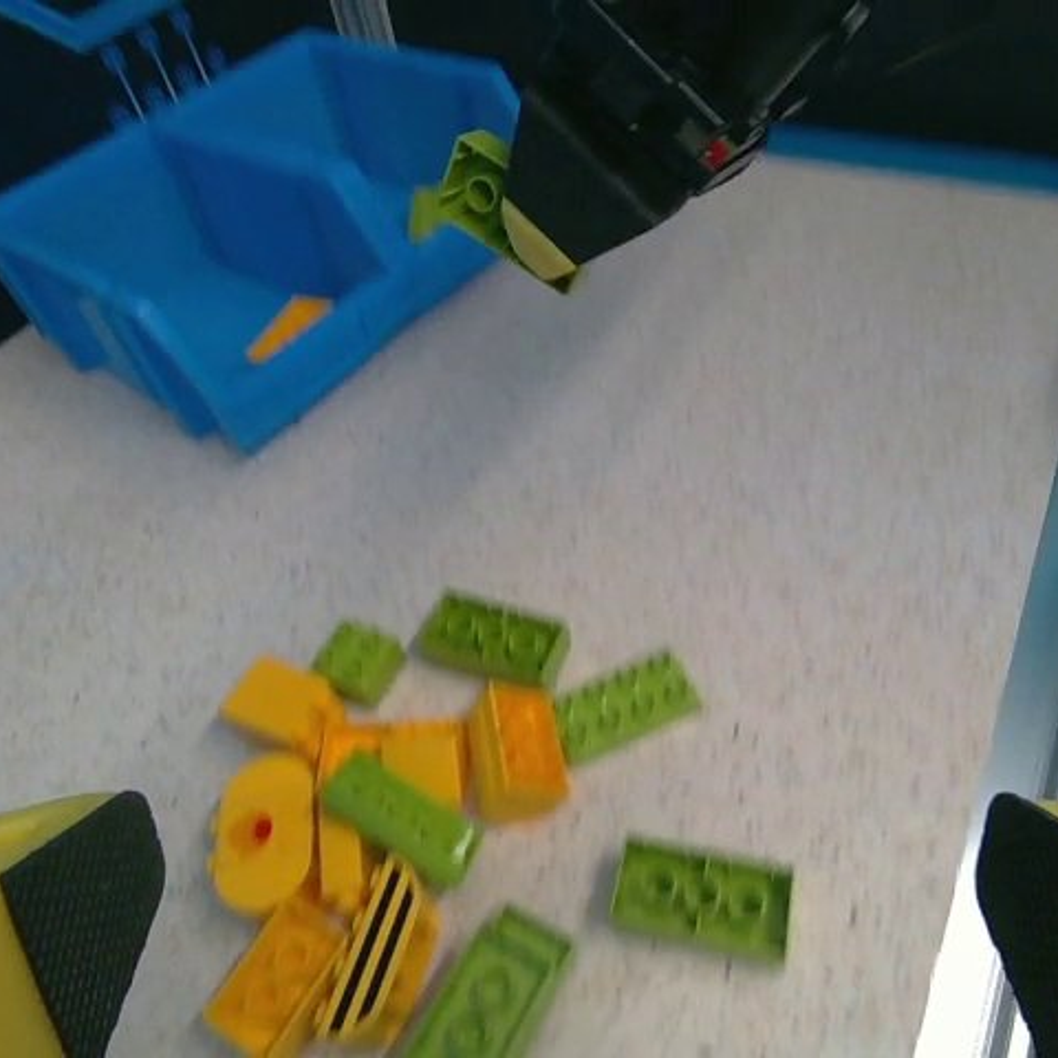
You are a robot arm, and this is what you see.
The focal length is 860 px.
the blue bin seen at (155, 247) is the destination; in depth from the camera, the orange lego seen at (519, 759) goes farther
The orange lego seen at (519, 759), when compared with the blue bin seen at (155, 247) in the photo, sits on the right.
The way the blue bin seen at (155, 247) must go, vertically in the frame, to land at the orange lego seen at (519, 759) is down.
